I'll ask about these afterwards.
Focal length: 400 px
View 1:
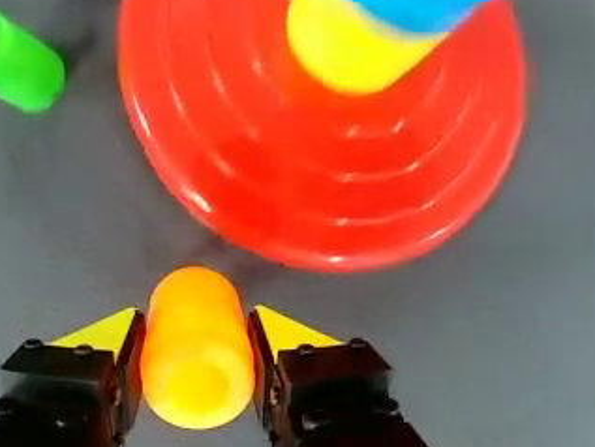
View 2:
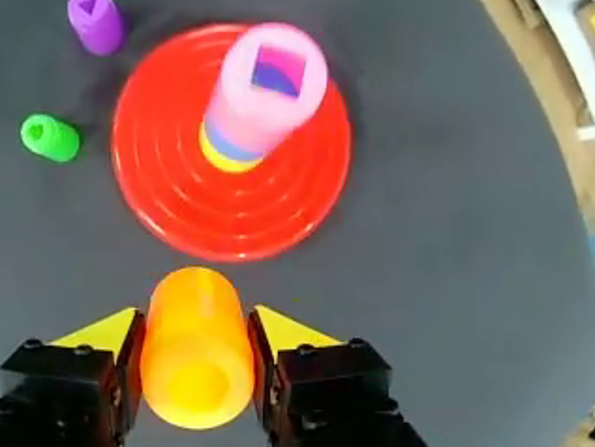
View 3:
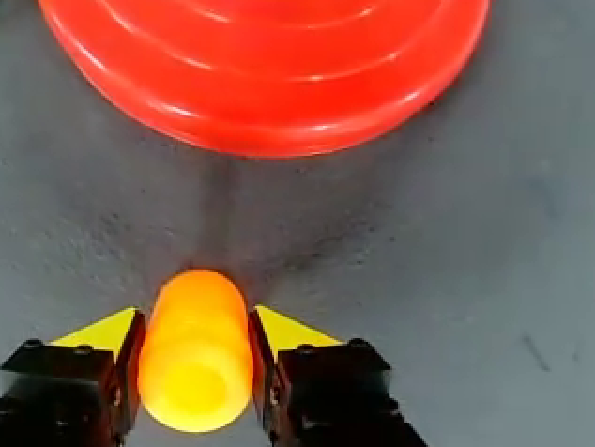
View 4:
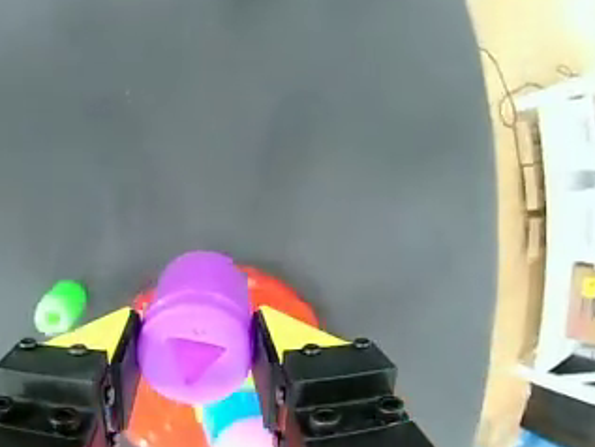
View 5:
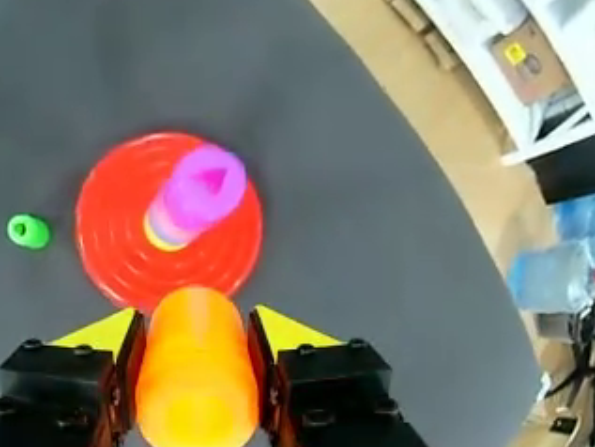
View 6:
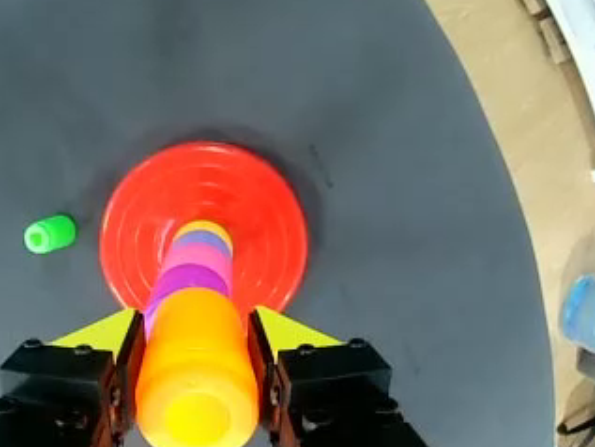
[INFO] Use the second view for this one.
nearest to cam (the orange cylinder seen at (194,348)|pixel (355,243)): The orange cylinder seen at (194,348)
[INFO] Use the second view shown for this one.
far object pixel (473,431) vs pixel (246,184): Pixel (473,431)
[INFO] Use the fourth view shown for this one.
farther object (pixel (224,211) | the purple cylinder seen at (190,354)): Pixel (224,211)
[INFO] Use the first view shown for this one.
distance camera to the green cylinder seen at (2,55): 9 cm
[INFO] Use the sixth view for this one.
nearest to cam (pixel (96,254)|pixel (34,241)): Pixel (34,241)
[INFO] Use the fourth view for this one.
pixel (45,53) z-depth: 23 cm
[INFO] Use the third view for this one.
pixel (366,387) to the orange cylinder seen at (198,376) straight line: 4 cm
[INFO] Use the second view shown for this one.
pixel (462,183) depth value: 32 cm
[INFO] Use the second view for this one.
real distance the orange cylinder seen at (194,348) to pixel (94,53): 25 cm
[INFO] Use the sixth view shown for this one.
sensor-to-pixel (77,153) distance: 30 cm
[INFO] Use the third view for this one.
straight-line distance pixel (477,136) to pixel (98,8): 13 cm
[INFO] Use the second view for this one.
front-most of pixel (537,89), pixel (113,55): Pixel (113,55)
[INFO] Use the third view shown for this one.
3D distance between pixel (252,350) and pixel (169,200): 6 cm
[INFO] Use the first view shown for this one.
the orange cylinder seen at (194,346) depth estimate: 9 cm
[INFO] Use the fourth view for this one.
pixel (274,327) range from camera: 10 cm
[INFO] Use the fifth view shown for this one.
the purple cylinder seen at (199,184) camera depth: 16 cm
